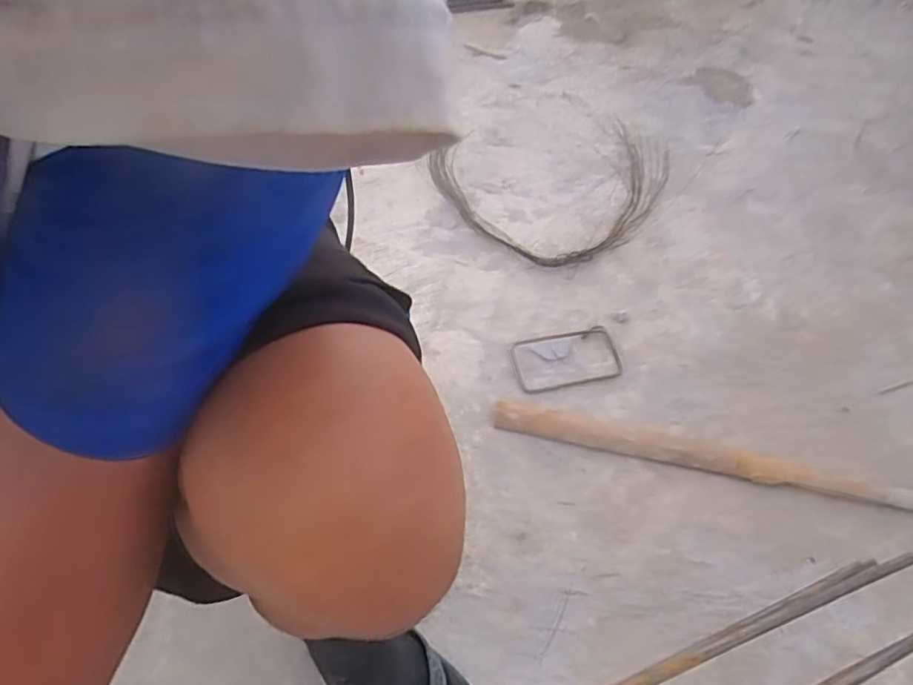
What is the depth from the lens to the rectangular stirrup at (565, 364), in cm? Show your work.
Edges: (513, 370), (617, 349)
True size parallel to the image plane: about 15.8 cm
Size in the image = sqrt((617 - 513)^2 + (370 - 349)^2) = 106 px
Focal length: about 590 px
Distance from the camera = focal length * true size / size in the image = 590 * 15.8 / 106 = 87.9 cm
